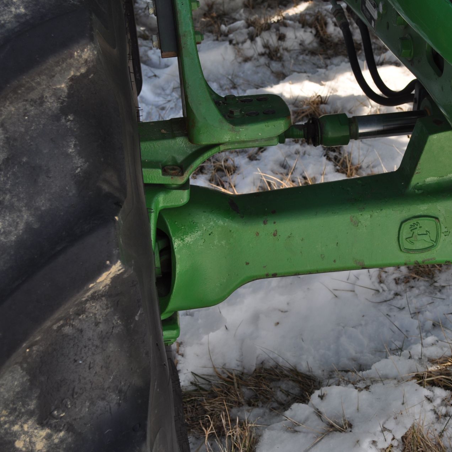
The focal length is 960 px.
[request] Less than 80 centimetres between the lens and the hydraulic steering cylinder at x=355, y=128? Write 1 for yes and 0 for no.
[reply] 0
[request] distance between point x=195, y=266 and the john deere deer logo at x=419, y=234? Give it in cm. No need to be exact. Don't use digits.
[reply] Thirty-eight centimetres.
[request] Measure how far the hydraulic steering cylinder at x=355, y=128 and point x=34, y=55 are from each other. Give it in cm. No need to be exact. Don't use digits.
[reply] Seventy-two centimetres.
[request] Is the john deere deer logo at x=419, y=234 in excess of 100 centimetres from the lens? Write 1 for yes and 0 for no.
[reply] 1
